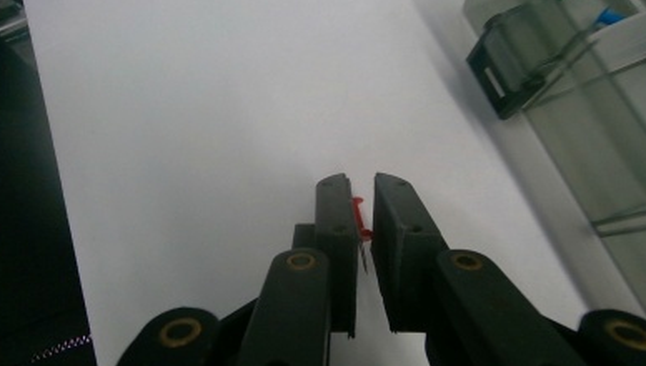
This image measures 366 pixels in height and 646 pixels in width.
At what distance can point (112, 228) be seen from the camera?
0.435ft

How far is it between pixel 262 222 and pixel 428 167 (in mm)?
63

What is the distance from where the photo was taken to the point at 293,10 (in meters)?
0.151

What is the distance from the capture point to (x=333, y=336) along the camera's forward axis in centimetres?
11.7

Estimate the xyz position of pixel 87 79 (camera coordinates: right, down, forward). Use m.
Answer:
(-0.097, -0.043, 0.150)

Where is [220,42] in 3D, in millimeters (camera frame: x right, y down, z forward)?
(-42, -58, 150)

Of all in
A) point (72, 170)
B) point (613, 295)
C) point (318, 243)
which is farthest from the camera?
point (72, 170)

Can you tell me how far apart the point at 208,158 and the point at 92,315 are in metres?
0.068

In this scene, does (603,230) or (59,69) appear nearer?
(603,230)

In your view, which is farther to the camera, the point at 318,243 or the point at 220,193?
the point at 220,193

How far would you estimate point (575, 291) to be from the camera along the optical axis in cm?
11.4

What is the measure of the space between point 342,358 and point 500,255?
0.205 ft

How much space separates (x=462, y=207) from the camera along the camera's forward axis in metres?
0.124

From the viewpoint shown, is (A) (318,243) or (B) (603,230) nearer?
(A) (318,243)

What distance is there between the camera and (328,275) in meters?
0.067

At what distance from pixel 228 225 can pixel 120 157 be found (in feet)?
0.171

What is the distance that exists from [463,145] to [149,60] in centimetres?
13.0

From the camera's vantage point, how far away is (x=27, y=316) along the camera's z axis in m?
0.144

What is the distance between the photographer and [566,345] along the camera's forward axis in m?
0.049

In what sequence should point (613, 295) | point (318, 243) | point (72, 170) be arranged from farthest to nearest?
point (72, 170) > point (613, 295) > point (318, 243)

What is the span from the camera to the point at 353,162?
5.19 inches

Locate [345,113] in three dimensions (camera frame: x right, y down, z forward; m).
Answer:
(0.009, -0.026, 0.137)

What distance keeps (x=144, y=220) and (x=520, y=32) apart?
13.9cm
